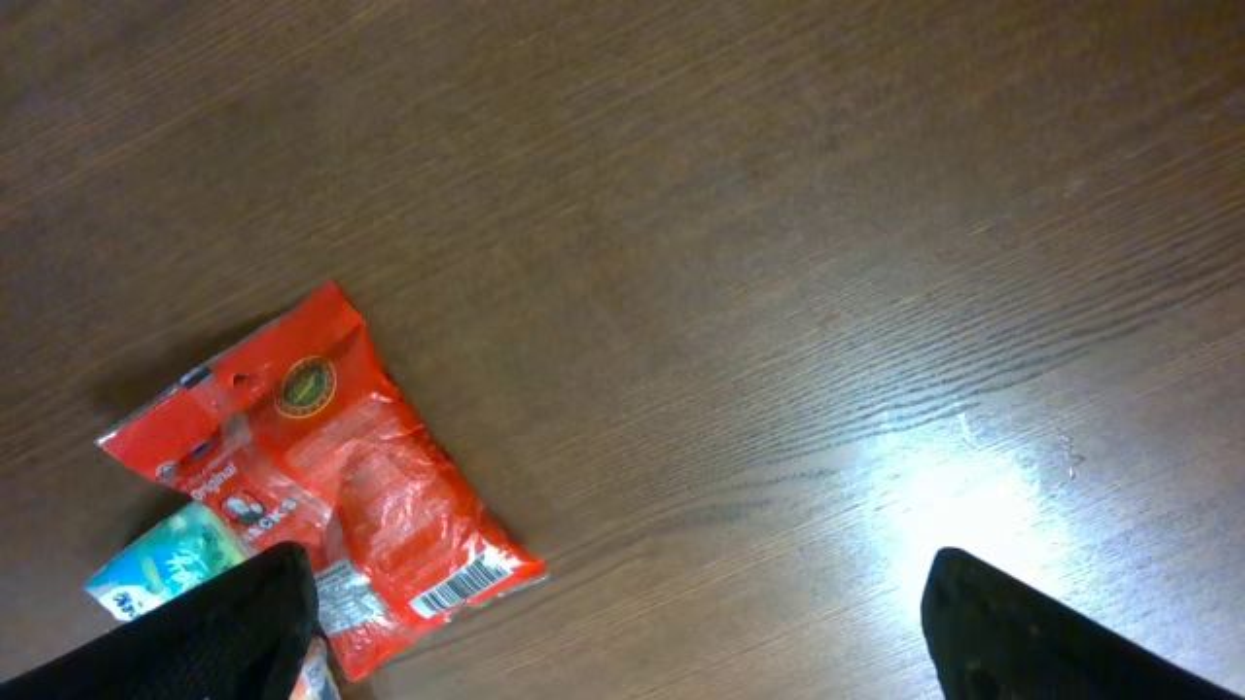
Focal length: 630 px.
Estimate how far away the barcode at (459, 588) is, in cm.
28.6
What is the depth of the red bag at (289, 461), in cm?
28.3
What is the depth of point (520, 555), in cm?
28.9
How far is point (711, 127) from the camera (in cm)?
27.7
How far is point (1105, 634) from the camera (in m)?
0.067
